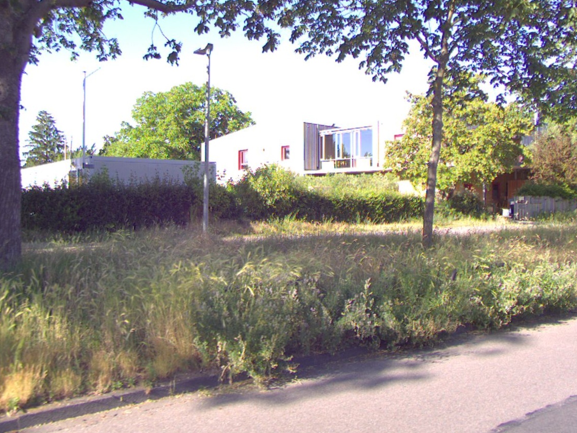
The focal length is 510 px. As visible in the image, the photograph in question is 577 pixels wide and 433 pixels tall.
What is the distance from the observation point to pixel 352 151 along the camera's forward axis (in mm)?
43830

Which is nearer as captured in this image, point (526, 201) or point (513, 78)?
point (513, 78)

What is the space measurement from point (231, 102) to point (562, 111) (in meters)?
50.4

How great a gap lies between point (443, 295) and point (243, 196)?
43.9 ft

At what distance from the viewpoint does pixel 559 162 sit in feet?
117

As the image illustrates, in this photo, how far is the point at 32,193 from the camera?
46.4 ft

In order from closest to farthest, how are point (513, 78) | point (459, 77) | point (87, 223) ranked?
point (513, 78)
point (459, 77)
point (87, 223)

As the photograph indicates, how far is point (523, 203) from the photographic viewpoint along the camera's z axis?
32.6 m

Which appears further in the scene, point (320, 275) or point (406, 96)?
point (406, 96)

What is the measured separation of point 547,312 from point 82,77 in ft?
56.2

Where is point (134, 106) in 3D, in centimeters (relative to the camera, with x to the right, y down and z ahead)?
(-1972, -1353, 6221)

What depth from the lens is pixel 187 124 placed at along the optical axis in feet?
199

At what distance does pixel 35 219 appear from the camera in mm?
14091

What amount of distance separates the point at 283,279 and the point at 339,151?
40.0m

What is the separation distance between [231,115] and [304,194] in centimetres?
4407

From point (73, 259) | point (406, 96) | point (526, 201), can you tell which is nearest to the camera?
point (73, 259)

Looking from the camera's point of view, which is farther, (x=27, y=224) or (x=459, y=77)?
(x=27, y=224)

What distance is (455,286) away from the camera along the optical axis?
6670 millimetres

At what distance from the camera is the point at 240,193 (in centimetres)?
1912

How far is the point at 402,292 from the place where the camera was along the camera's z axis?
6850 millimetres

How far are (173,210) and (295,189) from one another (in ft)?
18.3

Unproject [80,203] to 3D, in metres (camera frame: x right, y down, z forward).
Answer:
(-6.49, -0.38, 15.09)

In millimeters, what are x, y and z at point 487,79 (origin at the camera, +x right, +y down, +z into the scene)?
(4739, -3204, 12941)
